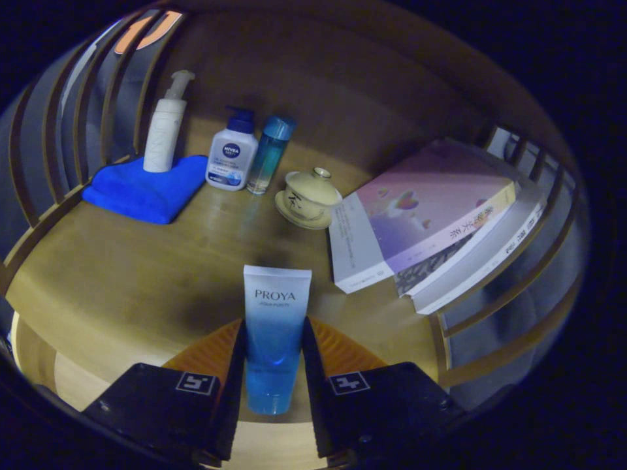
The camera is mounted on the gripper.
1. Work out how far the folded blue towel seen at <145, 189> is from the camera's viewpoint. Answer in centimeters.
16.7 centimeters.
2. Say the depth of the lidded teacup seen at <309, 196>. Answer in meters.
0.235 meters.
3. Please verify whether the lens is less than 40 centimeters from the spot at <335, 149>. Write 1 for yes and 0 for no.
1
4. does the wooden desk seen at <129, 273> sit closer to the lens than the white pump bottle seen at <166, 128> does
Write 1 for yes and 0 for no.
1
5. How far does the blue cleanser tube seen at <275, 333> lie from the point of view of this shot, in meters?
0.116 meters.
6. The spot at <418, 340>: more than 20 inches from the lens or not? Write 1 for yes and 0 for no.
0
